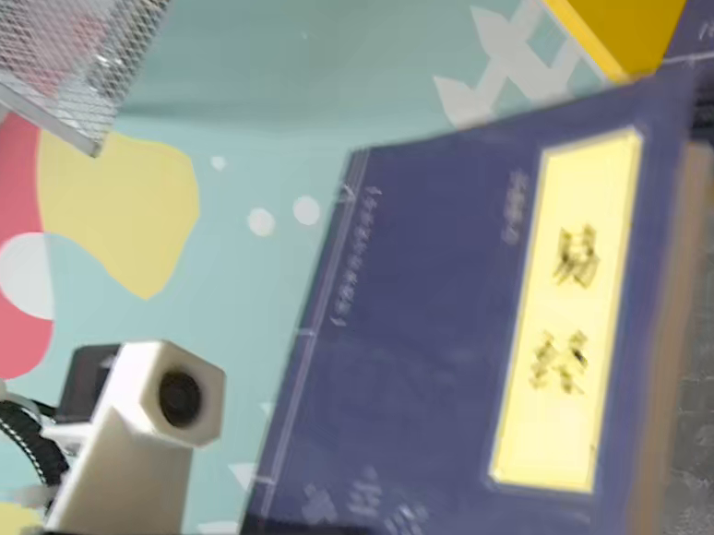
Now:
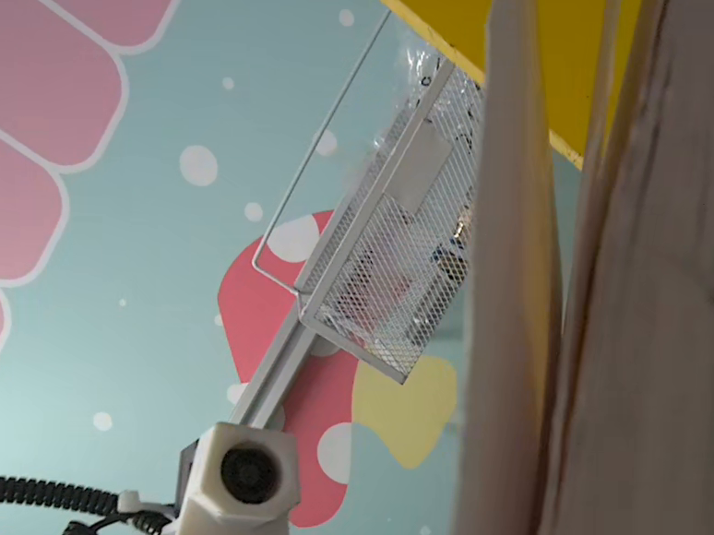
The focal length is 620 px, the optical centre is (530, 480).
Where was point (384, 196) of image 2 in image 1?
out of view
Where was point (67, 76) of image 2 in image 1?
out of view
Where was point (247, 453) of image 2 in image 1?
moved
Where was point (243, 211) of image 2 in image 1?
out of view
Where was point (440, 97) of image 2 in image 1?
out of view
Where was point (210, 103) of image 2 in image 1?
out of view
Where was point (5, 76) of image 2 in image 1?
out of view
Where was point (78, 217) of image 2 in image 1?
out of view
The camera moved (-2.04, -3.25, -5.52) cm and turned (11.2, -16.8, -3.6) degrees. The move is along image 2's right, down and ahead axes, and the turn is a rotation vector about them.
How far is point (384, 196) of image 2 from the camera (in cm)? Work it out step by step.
Match in image 1: out of view, so can't triangulate
Estimated depth ≈ 41.7 cm
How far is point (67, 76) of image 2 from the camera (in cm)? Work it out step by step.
Match in image 1: out of view, so can't triangulate
Estimated depth ≈ 50.9 cm
